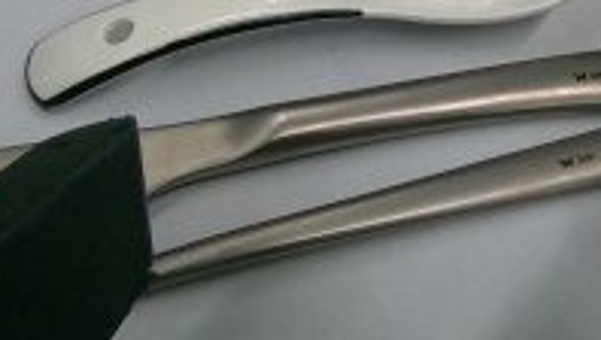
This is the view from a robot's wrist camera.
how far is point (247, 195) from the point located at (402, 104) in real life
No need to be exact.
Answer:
4 cm.
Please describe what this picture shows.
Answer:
The picture shows several utensils lying on a pale surface, with a dark green gripper finger at the left edge.
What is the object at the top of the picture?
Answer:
A white utensil, apparently a spoon
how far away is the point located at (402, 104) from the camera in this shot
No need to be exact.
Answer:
14 cm.
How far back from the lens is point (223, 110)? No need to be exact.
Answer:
14 cm.
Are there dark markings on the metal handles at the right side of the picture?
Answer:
Yes, dark lettering is visible on the metal handles.
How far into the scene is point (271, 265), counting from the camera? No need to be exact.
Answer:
12 cm.
